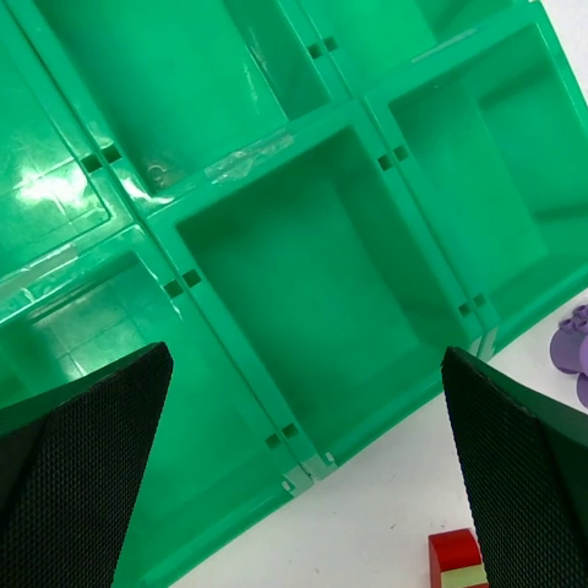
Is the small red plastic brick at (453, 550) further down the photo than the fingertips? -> Yes.
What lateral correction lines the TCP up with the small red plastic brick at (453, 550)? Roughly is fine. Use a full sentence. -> The left-right offset of the small red plastic brick at (453, 550) with respect to the end effector is 10 cm right.
